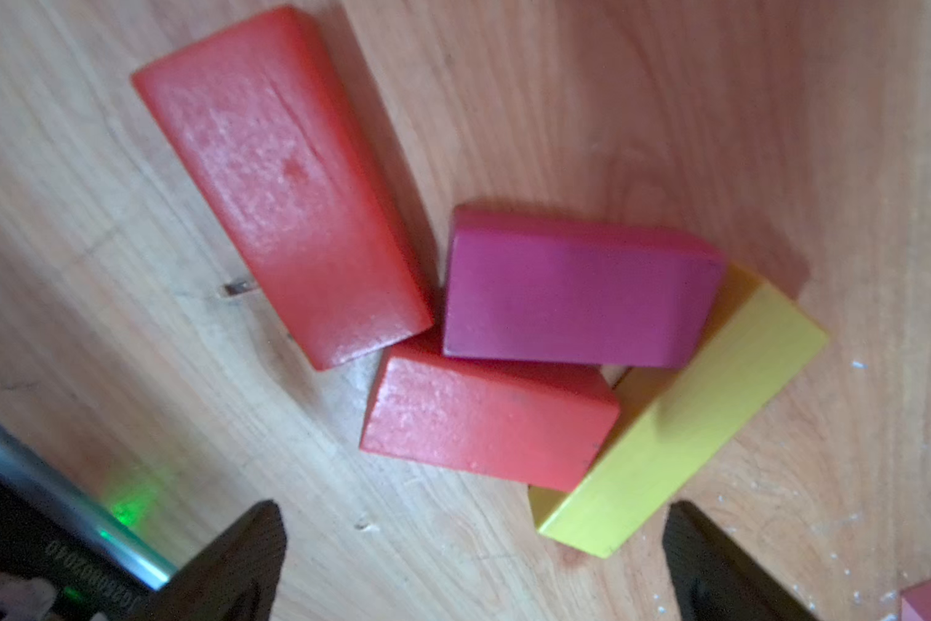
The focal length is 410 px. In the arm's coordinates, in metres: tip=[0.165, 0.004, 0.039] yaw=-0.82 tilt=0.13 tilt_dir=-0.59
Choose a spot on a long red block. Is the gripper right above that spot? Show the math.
Long red block: at (284, 186)
Where the gripper would land: (464, 471)
Offset right in the picture ≈ -0.033 m
Offset up in the picture ≈ 0.069 m
Picture right, in the arm's axes = (cos(yaw), sin(yaw)) = (cos(-0.82), sin(-0.82)) = (0.682, -0.731)
Picture up, in the arm's axes = (-sin(yaw), cos(yaw)) = (0.731, 0.682)
Move = offset right * picture right + offset up * picture up = -0.033 * (0.682, -0.731) + 0.069 * (0.731, 0.682) = (0.028, 0.071) m
Goal = tip + move = (0.165, 0.004) + (0.028, 0.071) = (0.193, 0.075) m
Length of the move = sqrt(0.028^2 + 0.071^2) = 0.076 m
Lined up (within 0.02 m)? 0.076 >= 0.02, so no
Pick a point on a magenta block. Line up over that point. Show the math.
Magenta block: at (570, 288)
Where the gripper would land: (464, 471)
Offset right in the picture ≈ 0.024 m
Offset up in the picture ≈ 0.048 m
Picture right, in the arm's axes = (cos(yaw), sin(yaw)) = (cos(-0.82), sin(-0.82)) = (0.682, -0.731)
Picture up, in the arm's axes = (-sin(yaw), cos(yaw)) = (0.731, 0.682)
Move = offset right * picture right + offset up * picture up = 0.024 * (0.682, -0.731) + 0.048 * (0.731, 0.682) = (0.051, 0.015) m
Goal = tip + move = (0.165, 0.004) + (0.051, 0.015) = (0.216, 0.019) m
Length of the move = sqrt(0.051^2 + 0.015^2) = 0.053 m
Lined up to begin with (within 0.02 m)? 0.053 >= 0.02, so no
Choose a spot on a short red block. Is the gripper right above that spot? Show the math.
Short red block: at (487, 429)
Where the gripper would land: (464, 471)
Offset right in the picture ≈ 0.006 m
Offset up in the picture ≈ 0.012 m
Picture right, in the arm's axes = (cos(yaw), sin(yaw)) = (cos(-0.82), sin(-0.82)) = (0.682, -0.731)
Picture up, in the arm's axes = (-sin(yaw), cos(yaw)) = (0.731, 0.682)
Move = offset right * picture right + offset up * picture up = 0.006 * (0.682, -0.731) + 0.012 * (0.731, 0.682) = (0.013, 0.004) m
Goal = tip + move = (0.165, 0.004) + (0.013, 0.004) = (0.178, 0.008) m
Length of the move = sqrt(0.013^2 + 0.004^2) = 0.014 m
Lined up (within 0.02 m)? 0.014 < 0.02, so yes
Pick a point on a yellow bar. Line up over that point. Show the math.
Yellow bar: at (687, 429)
Where the gripper would land: (464, 471)
Offset right in the picture ≈ 0.060 m
Offset up in the picture ≈ 0.006 m
Picture right, in the arm's axes = (cos(yaw), sin(yaw)) = (cos(-0.82), sin(-0.82)) = (0.682, -0.731)
Picture up, in the arm's axes = (-sin(yaw), cos(yaw)) = (0.731, 0.682)
Move = offset right * picture right + offset up * picture up = 0.060 * (0.682, -0.731) + 0.006 * (0.731, 0.682) = (0.045, -0.040) m
Goal = tip + move = (0.165, 0.004) + (0.045, -0.040) = (0.210, -0.036) m
Length of the move = sqrt(0.045^2 + (-0.040)^2) = 0.060 m
Lined up to begin with (within 0.02 m)? 0.060 >= 0.02, so no
